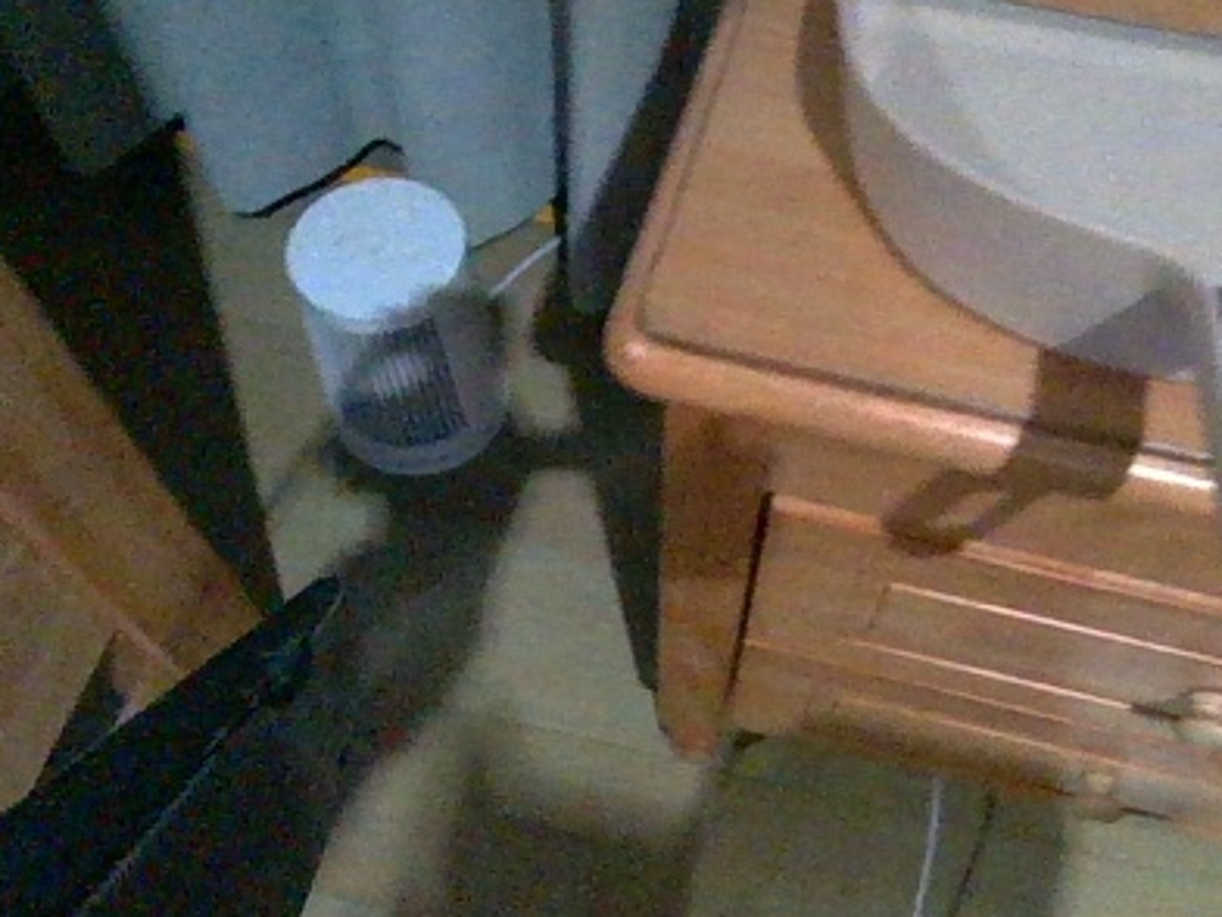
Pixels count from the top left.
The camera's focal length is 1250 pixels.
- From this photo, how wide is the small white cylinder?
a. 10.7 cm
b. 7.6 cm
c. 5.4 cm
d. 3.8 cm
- a.
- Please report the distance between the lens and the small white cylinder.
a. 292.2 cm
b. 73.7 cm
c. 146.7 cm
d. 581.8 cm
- b.
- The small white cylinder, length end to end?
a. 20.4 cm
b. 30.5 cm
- a.
